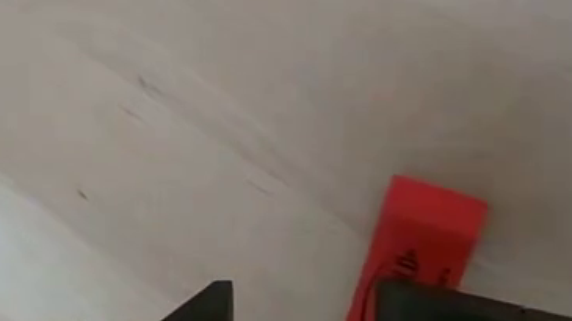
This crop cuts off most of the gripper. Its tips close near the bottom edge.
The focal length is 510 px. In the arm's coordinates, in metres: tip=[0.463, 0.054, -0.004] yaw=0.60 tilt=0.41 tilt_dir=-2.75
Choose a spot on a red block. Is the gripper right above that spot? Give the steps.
Red block: at (431, 226)
Going straight down, the gripper lands at: (318, 299)
Offset right in the image ~ 0.022 m
Offset up in the image ~ 0.020 m
Image right, in the arm's axes = (cos(yaw), sin(yaw)) = (cos(0.60), sin(0.60)) = (0.825, 0.565)
Image up, in the arm's axes = (-sin(yaw), cos(yaw)) = (-0.565, 0.825)
Move = offset right * image right + offset up * image up = 0.022 * (0.825, 0.565) + 0.020 * (-0.565, 0.825) = (0.007, 0.029) m
Goal = tip + move = (0.463, 0.054) + (0.007, 0.029) = (0.470, 0.083) m
Length of the move = sqrt(0.007**2 + 0.029**2) = 0.030 m
Lined up (within 0.02 m)? 0.030 >= 0.02, so no
